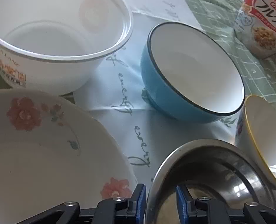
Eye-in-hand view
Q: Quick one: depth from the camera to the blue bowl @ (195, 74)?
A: 31.5 cm
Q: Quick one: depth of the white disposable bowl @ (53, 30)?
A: 25.9 cm
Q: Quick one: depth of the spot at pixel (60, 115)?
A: 18.7 cm
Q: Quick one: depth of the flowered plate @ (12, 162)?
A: 16.6 cm
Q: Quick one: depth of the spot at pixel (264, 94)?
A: 44.0 cm
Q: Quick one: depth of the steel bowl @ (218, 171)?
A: 22.4 cm
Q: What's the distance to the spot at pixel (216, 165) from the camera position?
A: 22.1 cm
